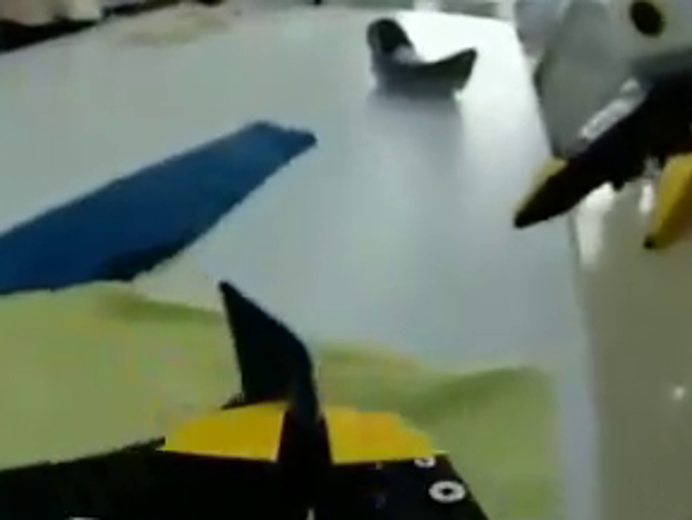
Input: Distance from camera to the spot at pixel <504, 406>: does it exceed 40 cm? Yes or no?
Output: no
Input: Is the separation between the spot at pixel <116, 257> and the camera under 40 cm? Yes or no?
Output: yes
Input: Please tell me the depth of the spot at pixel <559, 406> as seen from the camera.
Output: The distance from the camera to the spot at pixel <559, 406> is 23.9 cm.
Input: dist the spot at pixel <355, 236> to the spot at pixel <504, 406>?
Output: The distance separating the spot at pixel <355, 236> and the spot at pixel <504, 406> is roughly 17.3 cm.
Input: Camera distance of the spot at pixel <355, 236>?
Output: The image puts the spot at pixel <355, 236> at a depth of 36.6 cm.
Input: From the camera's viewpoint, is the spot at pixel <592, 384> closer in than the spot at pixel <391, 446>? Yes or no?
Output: no
